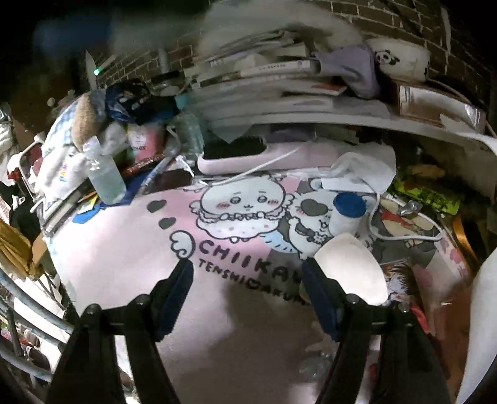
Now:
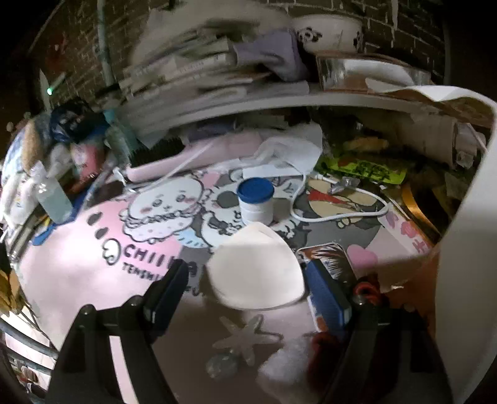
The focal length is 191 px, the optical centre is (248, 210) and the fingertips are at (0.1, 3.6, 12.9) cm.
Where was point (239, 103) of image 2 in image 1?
[325, 114]
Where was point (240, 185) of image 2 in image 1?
[336, 197]
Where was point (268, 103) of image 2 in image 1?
[352, 119]
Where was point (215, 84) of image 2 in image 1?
[298, 89]
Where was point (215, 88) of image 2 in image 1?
[299, 94]
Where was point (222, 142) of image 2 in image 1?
[305, 149]
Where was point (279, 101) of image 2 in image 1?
[362, 119]
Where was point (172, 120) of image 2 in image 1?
[253, 117]
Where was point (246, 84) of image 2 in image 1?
[332, 96]
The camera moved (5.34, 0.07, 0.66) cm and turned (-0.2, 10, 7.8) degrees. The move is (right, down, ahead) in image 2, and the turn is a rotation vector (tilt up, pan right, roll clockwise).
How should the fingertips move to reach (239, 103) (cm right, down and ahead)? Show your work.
Same point in image 1: (325, 114)
Lens distortion: too large to triangulate
Estimated depth ~ 20.2 cm
Right of the camera ~ -1.1 cm
Down from the camera ~ -12.8 cm
From the fingertips = (right, down, depth) - fingertips = (-1.1, -12.8, 20.2) - (0.1, 3.6, 12.9) = (-1.2, -16.4, 7.3) cm
Between the fingers? no
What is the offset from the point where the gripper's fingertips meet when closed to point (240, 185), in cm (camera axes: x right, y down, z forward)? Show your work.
Same point in image 1: (336, 197)
Lens distortion: too large to triangulate
Estimated depth ~ 15.8 cm
Right of the camera = (x - centre x) * depth / focal length = (240 - 248) * 15.8 / 191 = -0.7 cm
Down from the camera = (y - centre y) * depth / focal length = (185 - 210) * 15.8 / 191 = -2.1 cm
From the fingertips = (right, down, depth) - fingertips = (-0.7, -2.1, 15.8) - (0.1, 3.6, 12.9) = (-0.8, -5.7, 2.9) cm
Between the fingers? no
